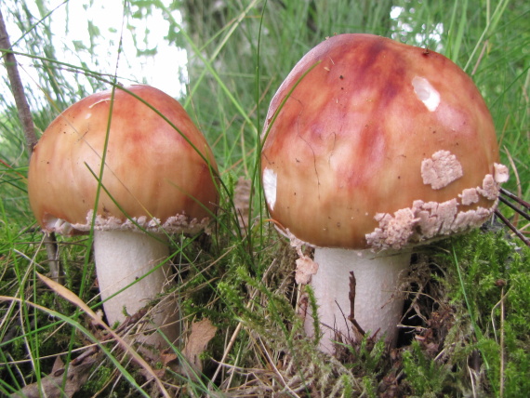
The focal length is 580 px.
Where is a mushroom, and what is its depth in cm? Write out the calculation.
Location: (373, 171)
Edges: (331, 350), (398, 43)
Size in the image = √((398 - 331)² + (350 - 43)²) = 314 px
Real size ≈ 10.4 cm
Depth = focal length · real size / size in the image = 580 · 10.4 / 314 = 19.2 cm
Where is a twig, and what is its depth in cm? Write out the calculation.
Location: (353, 304)
Edges: (350, 271), (357, 332)
Size in the image = √((357 - 350)² + (332 - 271)²) = 61 px
Real size ≈ 2.1 cm
Depth = focal length · real size / size in the image = 580 · 2.1 / 61 = 20.0 cm
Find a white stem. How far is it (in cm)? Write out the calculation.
Location: (128, 270)
Edges: (112, 231), (165, 344)
Size in the image = √((165 - 112)² + (344 - 231)²) = 125 px
Real size ≈ 5.3 cm
Depth = focal length · real size / size in the image = 580 · 5.3 / 125 = 24.6 cm
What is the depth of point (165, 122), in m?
0.230
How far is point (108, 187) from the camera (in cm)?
21.5
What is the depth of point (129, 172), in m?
0.217
